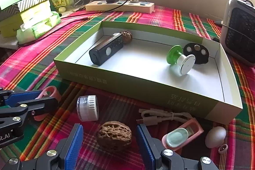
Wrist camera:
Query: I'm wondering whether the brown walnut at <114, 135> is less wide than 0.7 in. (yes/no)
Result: No
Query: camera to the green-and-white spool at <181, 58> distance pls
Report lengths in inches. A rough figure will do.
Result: 6 in
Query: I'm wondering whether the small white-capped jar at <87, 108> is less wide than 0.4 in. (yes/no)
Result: No
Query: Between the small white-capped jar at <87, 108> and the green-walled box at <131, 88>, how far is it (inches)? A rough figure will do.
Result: 2 in
